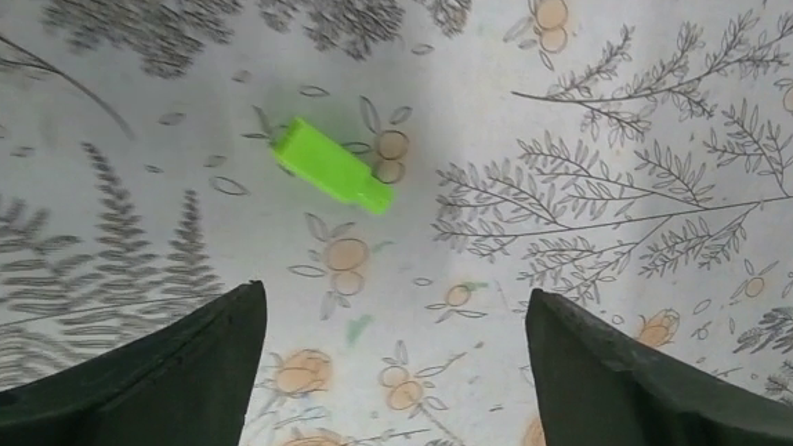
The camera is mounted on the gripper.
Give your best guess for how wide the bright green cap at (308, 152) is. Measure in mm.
A grasp on the bright green cap at (308, 152) requires a jaw opening of about 13 millimeters.
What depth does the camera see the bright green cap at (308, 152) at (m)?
The bright green cap at (308, 152) appears at a camera distance of 0.161 meters.
